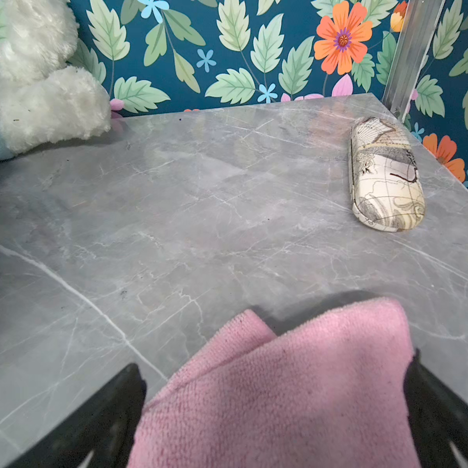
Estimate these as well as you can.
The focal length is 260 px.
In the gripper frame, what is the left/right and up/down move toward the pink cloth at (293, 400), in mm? right: 14 mm, down: 40 mm
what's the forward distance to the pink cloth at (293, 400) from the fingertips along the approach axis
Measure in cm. about 1.7 cm
